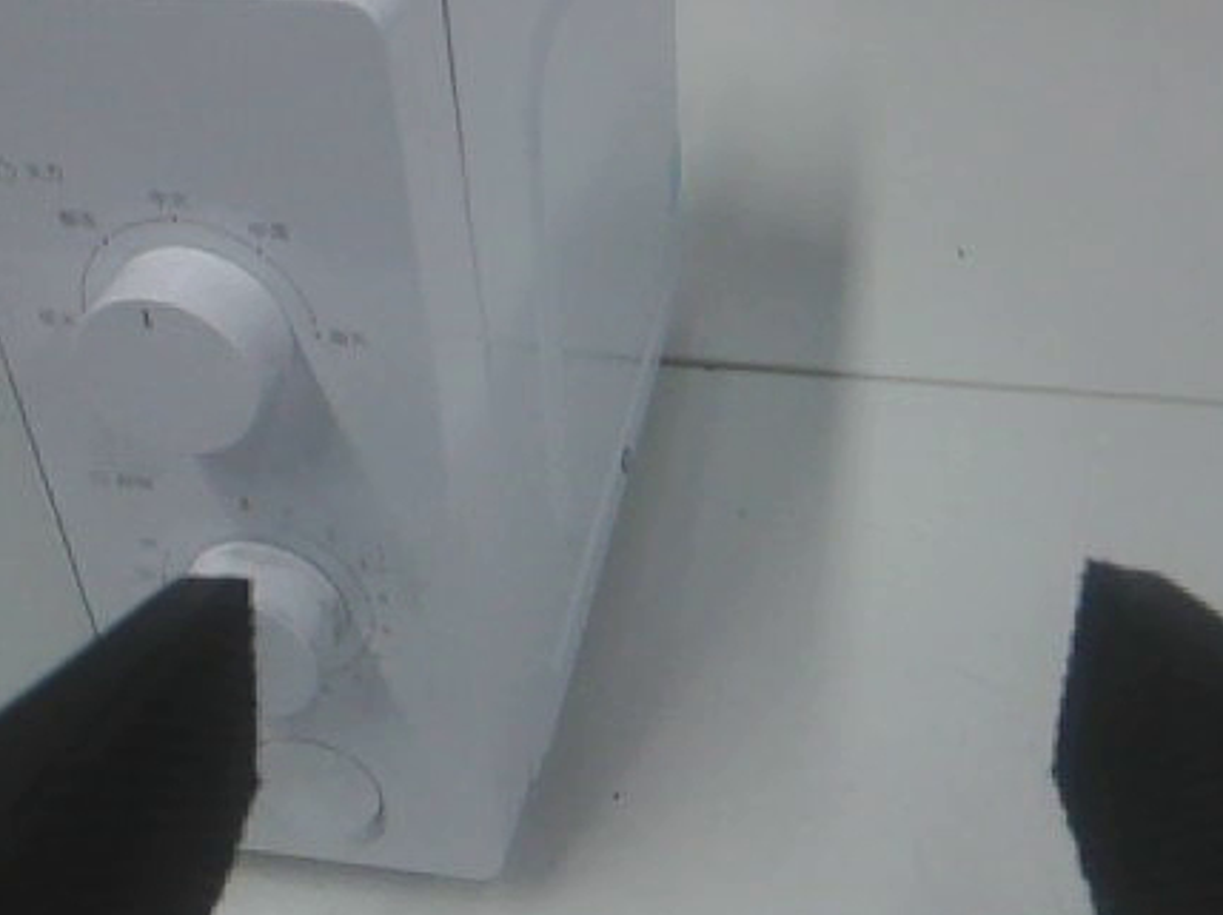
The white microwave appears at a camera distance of twenty-six centimetres.
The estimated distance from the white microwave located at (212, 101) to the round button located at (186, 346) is five centimetres.
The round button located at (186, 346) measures four centimetres across.
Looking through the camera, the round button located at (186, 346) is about twenty-seven centimetres away.
